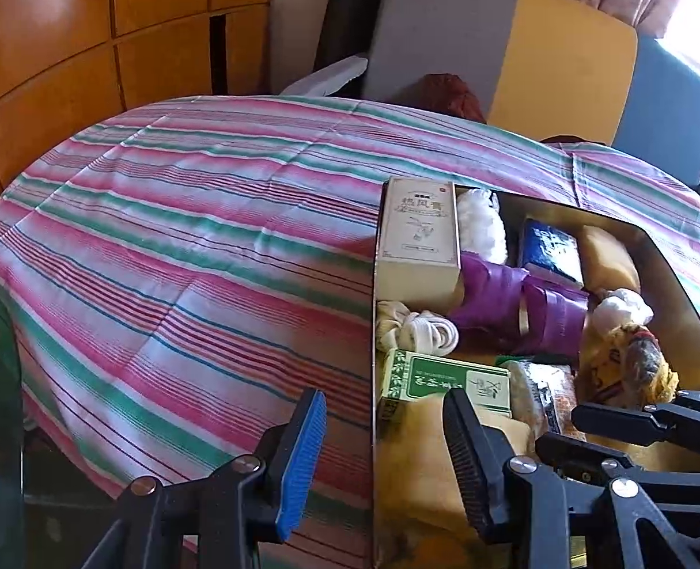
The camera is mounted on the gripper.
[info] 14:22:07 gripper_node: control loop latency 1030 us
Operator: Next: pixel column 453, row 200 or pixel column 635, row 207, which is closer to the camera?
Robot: pixel column 453, row 200
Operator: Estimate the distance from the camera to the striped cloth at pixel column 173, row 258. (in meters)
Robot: 0.287
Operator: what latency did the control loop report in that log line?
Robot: the control loop latency was 1030 us.
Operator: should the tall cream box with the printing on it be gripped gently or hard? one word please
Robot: gently
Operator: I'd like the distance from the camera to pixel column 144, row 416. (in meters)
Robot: 0.188
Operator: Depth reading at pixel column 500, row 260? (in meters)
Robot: 0.249
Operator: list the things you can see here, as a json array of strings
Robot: ["striped tablecloth", "tray", "cream box with printed text", "green and white box", "purple packets", "dark blue packet", "coiled white cord", "black gripper fingers", "wooden panelling"]
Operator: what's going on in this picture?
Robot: black gripper fingers are reaching over a table with a striped cloth, where a tray holds assorted boxes and small packages.
